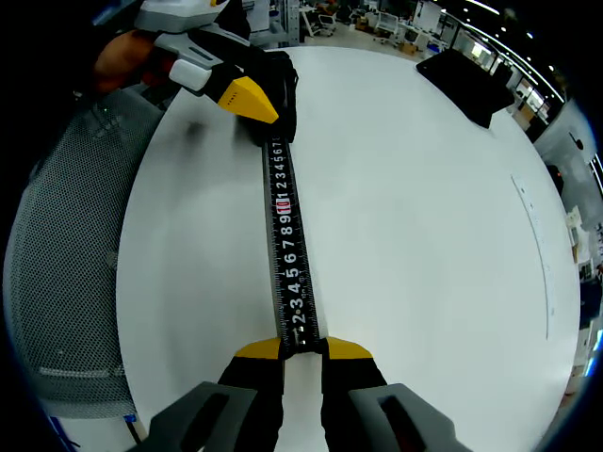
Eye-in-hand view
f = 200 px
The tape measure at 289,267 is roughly 2 centimeters across.
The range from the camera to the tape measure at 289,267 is 12 centimeters.
